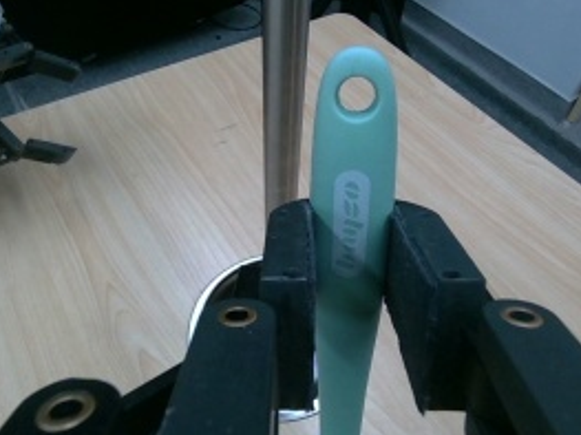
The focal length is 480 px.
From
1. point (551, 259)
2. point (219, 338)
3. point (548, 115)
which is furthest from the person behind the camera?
point (548, 115)

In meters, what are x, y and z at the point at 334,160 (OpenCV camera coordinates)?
(0.009, -0.011, 0.095)

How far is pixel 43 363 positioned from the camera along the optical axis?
381mm

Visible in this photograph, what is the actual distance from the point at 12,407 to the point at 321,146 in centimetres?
37.0

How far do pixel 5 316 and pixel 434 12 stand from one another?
1.789 meters

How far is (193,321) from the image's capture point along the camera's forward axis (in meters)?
0.402

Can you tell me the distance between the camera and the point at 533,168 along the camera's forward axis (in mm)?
527

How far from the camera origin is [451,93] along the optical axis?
60.8 centimetres

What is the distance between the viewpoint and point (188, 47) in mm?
1753

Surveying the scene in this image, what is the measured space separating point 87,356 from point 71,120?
29.7 centimetres

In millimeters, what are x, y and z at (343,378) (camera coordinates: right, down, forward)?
(15, 45, 136)

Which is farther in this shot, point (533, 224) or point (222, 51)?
point (222, 51)

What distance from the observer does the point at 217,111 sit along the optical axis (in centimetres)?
57.5

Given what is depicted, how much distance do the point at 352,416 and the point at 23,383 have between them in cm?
31.9

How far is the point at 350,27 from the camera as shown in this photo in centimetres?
69.6

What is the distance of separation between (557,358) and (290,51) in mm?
156

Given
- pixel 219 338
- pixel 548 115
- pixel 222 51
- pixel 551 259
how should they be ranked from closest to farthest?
pixel 219 338, pixel 551 259, pixel 222 51, pixel 548 115

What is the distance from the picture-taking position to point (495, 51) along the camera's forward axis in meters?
1.630

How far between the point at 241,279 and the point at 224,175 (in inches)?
5.28

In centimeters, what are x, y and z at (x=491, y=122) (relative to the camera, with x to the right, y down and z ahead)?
(24.6, -11.6, 57.5)

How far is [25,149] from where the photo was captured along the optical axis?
17.05 inches

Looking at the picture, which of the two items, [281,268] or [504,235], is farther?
[504,235]

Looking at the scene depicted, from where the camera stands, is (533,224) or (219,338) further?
(533,224)
